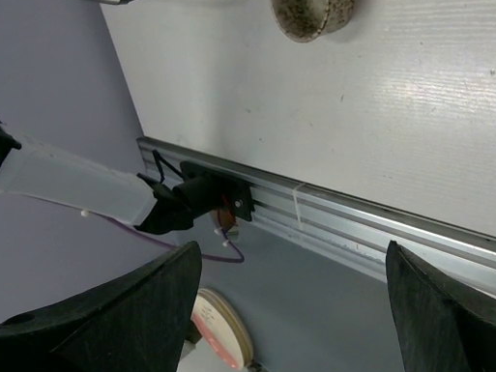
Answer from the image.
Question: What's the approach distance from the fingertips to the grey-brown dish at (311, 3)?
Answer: 0.285 m

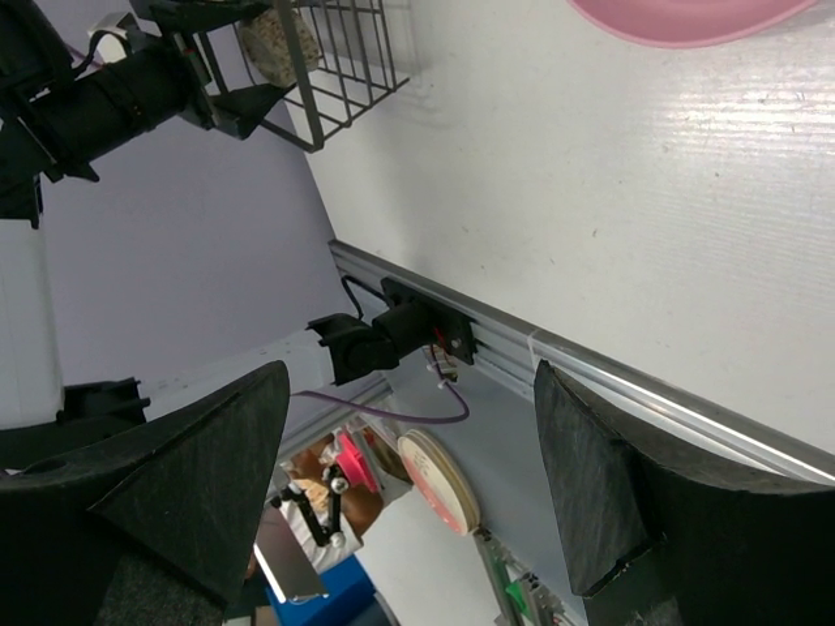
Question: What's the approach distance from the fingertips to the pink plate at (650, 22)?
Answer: 0.173 m

